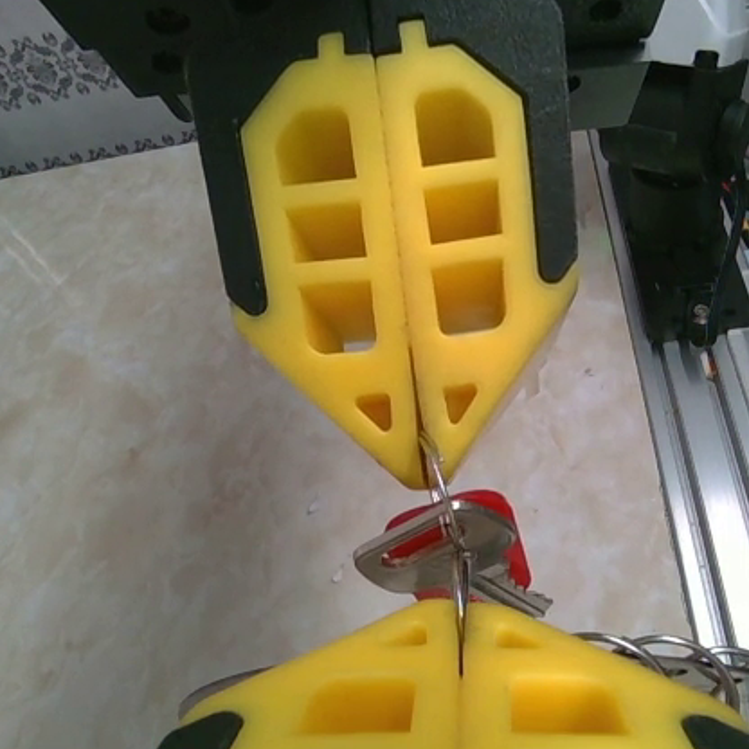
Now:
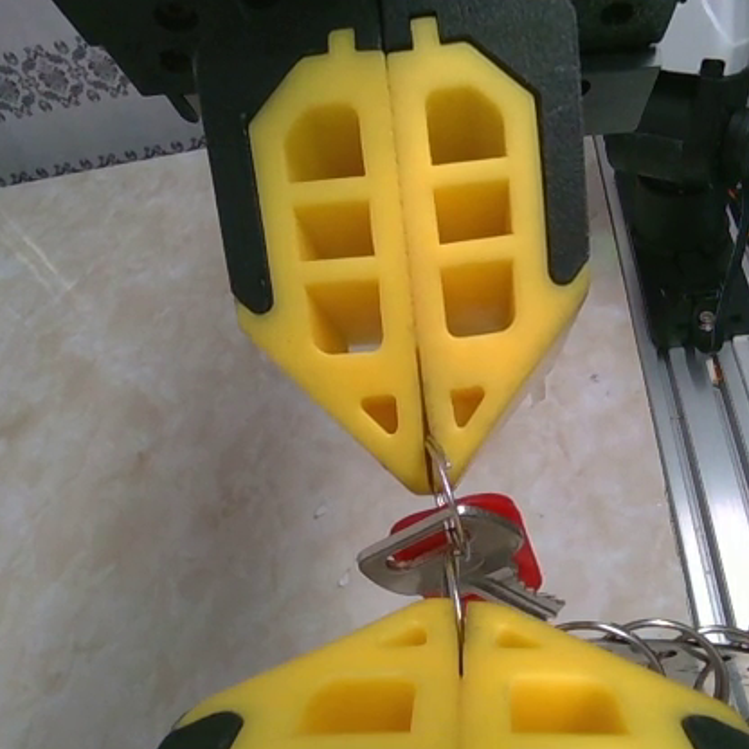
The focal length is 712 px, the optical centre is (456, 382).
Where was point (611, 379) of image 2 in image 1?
[605, 373]
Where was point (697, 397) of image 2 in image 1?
[692, 391]
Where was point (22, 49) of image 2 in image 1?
[10, 41]
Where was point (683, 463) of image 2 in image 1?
[677, 458]
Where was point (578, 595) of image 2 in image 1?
[572, 590]
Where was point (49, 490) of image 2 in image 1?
[40, 487]
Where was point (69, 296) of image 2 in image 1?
[59, 291]
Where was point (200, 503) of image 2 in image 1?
[193, 499]
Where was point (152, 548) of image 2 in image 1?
[144, 544]
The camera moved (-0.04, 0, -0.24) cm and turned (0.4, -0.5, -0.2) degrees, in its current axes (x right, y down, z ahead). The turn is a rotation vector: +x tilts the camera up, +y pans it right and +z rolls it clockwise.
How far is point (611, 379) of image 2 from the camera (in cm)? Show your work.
In image 1: (605, 373)
Lens distortion: small
Without the rotation = (605, 373) rotated by (-0.4, 0.5, 0.2) degrees = (612, 378)
Disparity in x = 612 - 611 = 1 px, too small to triangulate
Depth ≈ 47.1 cm
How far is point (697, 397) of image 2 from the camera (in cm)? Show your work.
In image 1: (692, 391)
Lens distortion: small
Without the rotation = (692, 391) rotated by (-0.4, 0.5, 0.2) degrees = (699, 397)
Disparity in x = 699 - 697 = 2 px, too small to triangulate
Depth ≈ 45.0 cm
